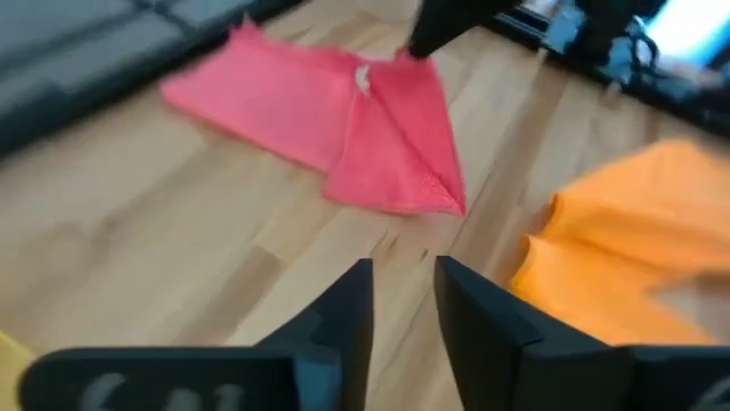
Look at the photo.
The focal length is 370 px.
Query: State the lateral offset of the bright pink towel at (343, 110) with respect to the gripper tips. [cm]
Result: Approximately 3.7 cm left.
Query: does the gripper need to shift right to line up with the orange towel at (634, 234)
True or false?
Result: True
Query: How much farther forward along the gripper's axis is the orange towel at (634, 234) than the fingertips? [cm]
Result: About 19.9 cm.
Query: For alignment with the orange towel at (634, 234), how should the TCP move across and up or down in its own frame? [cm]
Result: Move 22.4 cm right and 7.6 cm down.
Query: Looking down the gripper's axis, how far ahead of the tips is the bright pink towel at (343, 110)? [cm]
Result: Still 29.9 cm.
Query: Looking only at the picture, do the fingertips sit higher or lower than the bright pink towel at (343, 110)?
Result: The fingertips are lower in the picture.
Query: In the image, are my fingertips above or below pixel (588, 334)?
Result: In the image, the fingertips are above pixel (588, 334).
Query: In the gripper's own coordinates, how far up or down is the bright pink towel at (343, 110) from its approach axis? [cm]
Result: Should be 2.1 cm up.
